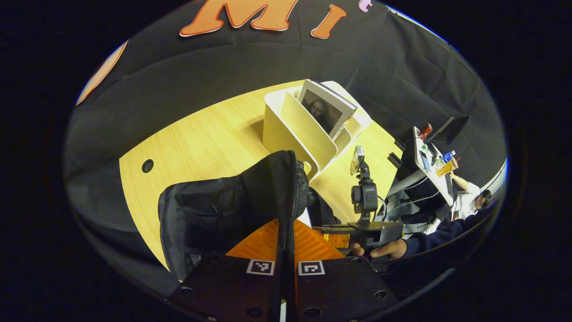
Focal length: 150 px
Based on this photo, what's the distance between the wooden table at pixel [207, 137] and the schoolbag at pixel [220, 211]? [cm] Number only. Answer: 29.1
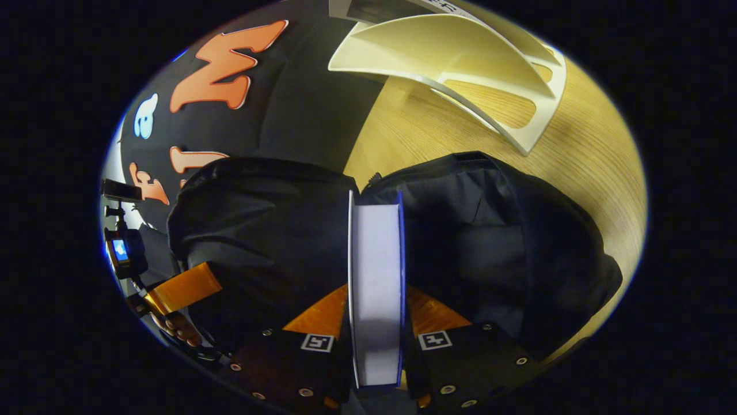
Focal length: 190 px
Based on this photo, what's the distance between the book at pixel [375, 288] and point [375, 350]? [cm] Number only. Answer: 5.1
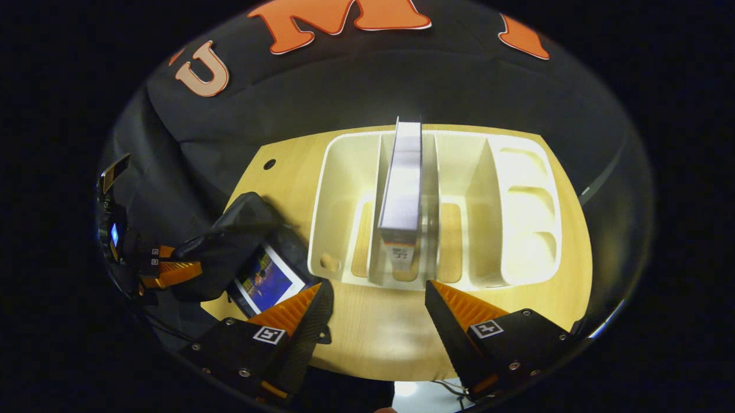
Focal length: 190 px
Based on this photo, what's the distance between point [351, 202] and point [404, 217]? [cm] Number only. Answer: 25.6
